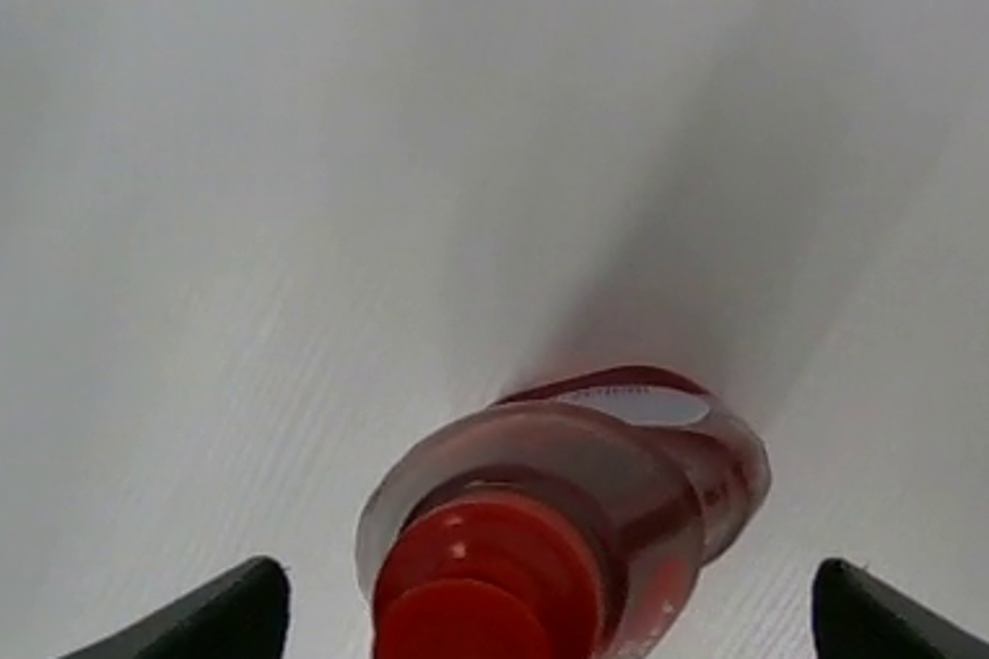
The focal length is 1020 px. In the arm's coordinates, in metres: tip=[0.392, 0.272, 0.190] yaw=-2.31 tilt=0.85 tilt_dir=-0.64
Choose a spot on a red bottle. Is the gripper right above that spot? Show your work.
Red bottle: at (538, 535)
Where the gripper would land: (550, 565)
Offset right in the picture: about 0.003 m
Offset up in the picture: about 0.008 m
Picture right, in the arm's axes = (cos(yaw), sin(yaw)) = (cos(-2.31), sin(-2.31)) = (-0.674, -0.739)
Picture up, in the arm's axes = (-sin(yaw), cos(yaw)) = (0.739, -0.674)
Move = offset right * picture right + offset up * picture up = 0.003 * (-0.674, -0.739) + 0.008 * (0.739, -0.674) = (0.004, -0.008) m
New position = tip + move = (0.392, 0.272) + (0.004, -0.008) = (0.396, 0.264) m
Length of the move = sqrt(0.004^2 + (-0.008)^2) = 0.009 m
Lined up (within 0.02 m)? 0.009 < 0.02, so yes
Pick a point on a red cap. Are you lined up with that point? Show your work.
Red cap: at (486, 592)
Where the gripper would land: (550, 565)
Offset right in the picture: about -0.003 m
Offset up in the picture: about 0.003 m
Picture right, in the arm's axes = (cos(yaw), sin(yaw)) = (cos(-2.31), sin(-2.31)) = (-0.674, -0.739)
Picture up, in the arm's axes = (-sin(yaw), cos(yaw)) = (0.739, -0.674)
Move = offset right * picture right + offset up * picture up = -0.003 * (-0.674, -0.739) + 0.003 * (0.739, -0.674) = (0.004, 0.000) m
New position = tip + move = (0.392, 0.272) + (0.004, 0.000) = (0.396, 0.272) m
Length of the move = sqrt(0.004^2 + 0.000^2) = 0.004 m
Lined up (within 0.02 m)? 0.004 < 0.02, so yes
